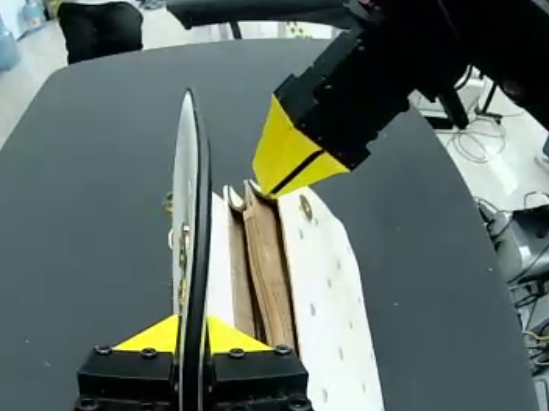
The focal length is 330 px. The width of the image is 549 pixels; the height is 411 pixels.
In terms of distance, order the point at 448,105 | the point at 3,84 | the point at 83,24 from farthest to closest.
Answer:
the point at 3,84
the point at 83,24
the point at 448,105

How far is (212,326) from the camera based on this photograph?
108mm

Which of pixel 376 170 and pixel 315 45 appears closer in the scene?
pixel 376 170

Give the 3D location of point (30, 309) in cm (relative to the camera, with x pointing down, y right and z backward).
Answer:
(11.0, -24.2, -25.7)

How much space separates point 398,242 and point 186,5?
922 mm

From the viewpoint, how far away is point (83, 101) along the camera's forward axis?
48.7 centimetres

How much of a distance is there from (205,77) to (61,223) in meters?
0.347

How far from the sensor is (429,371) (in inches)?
10.07

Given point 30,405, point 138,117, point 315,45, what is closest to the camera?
point 30,405

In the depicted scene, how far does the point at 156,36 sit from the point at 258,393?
9.779ft

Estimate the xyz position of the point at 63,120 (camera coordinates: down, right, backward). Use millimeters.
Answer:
(-145, -343, -453)

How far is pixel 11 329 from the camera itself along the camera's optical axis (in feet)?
0.783

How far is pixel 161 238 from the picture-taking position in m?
0.325

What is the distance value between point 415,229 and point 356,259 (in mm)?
87

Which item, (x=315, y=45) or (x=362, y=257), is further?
(x=315, y=45)

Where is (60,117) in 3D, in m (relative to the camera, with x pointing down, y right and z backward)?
(-0.153, -0.354, -0.457)

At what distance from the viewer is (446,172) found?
1.361 feet

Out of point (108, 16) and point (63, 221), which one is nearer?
point (63, 221)

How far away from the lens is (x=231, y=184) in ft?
1.237

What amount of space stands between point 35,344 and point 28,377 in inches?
1.40

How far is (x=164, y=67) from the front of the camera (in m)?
0.557

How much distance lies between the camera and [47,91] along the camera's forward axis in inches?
20.41

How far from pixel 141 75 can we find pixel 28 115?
0.228m
